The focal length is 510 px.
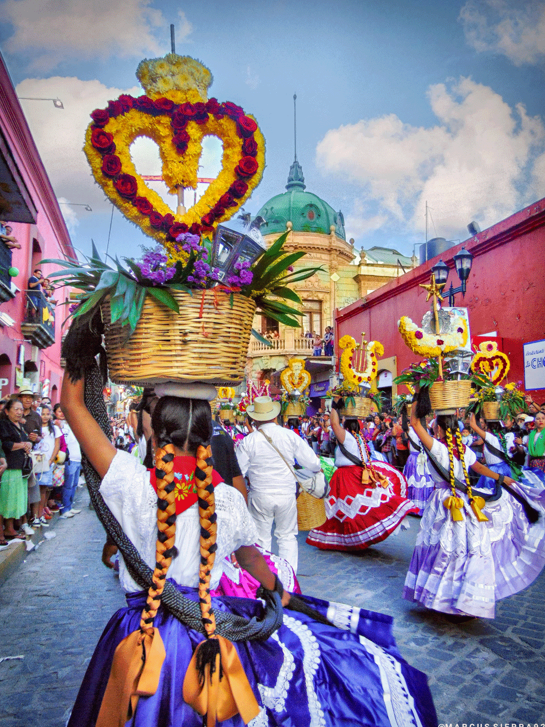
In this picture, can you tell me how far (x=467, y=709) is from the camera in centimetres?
322

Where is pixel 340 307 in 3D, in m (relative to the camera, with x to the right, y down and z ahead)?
(4.09, -3.38, 30.70)

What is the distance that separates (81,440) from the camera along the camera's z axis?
200 centimetres

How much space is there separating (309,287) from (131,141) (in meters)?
27.8

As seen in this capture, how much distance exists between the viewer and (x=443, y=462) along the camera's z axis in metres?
4.83

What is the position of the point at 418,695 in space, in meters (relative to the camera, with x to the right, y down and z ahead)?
(0.60, 1.35, 2.07)

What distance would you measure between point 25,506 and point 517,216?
11.4m

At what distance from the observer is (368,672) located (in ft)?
6.59

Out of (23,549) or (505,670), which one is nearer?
(505,670)

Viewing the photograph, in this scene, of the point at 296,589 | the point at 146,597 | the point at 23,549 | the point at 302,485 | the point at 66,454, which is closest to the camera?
the point at 146,597

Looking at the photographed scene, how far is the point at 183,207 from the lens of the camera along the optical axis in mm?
2507

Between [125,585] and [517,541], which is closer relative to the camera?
[125,585]

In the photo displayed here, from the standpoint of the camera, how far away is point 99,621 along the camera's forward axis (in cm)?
468

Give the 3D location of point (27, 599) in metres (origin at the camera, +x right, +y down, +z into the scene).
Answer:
(-2.59, 2.50, 5.36)

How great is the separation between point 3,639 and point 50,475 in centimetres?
507

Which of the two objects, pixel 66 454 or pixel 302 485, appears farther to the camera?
pixel 66 454

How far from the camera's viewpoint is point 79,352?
6.84 feet

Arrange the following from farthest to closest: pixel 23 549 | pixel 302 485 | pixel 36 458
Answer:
pixel 36 458
pixel 23 549
pixel 302 485

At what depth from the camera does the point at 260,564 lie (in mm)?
2274

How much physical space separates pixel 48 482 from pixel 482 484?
24.4 ft

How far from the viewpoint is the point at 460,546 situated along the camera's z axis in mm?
4525

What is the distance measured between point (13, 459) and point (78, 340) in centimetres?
588

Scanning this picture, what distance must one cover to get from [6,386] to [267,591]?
1170 centimetres
